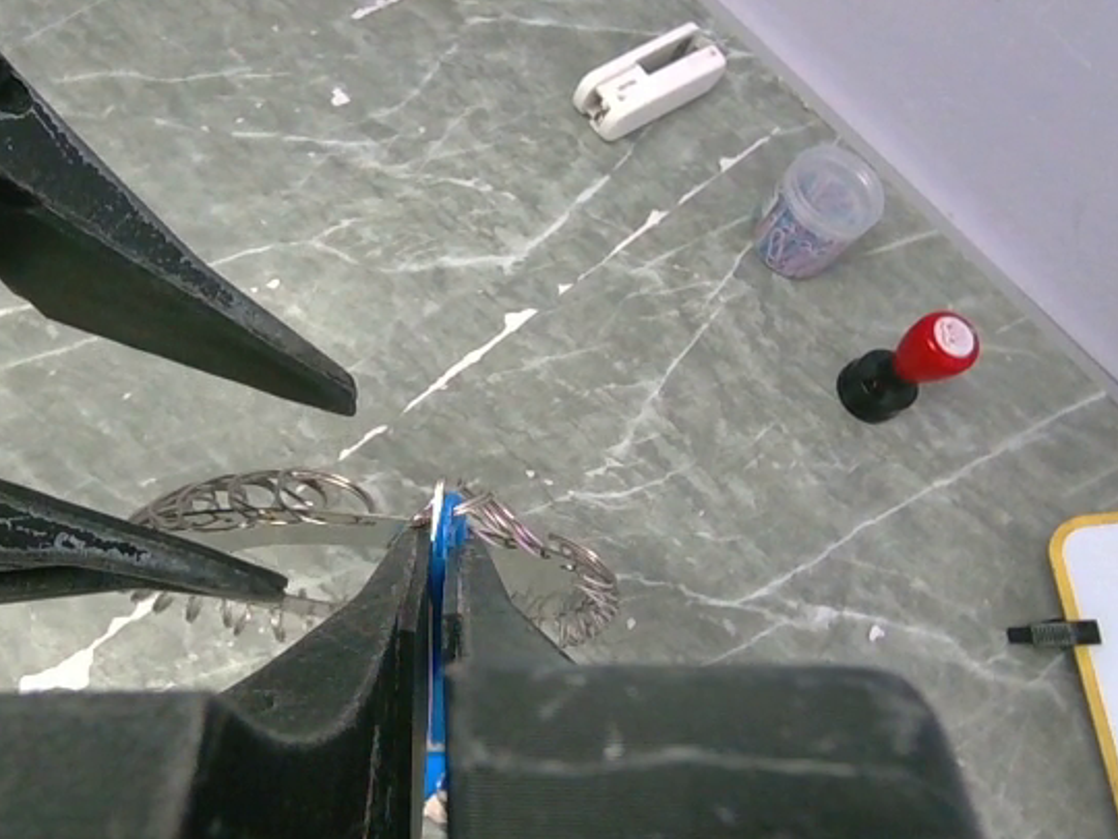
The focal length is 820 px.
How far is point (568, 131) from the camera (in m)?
0.518
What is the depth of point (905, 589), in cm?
45.5
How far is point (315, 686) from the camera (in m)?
0.079
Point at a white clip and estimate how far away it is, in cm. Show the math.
Pixel: (671, 69)
Edges: (633, 50), (666, 112)
Apparent size = sqrt((666 - 633)^2 + (112 - 50)^2) = 70 px
Actual size ≈ 4.3 cm
Distance = focal length * actual size / apparent size = 820 * 4.3 / 70 = 50.4 cm
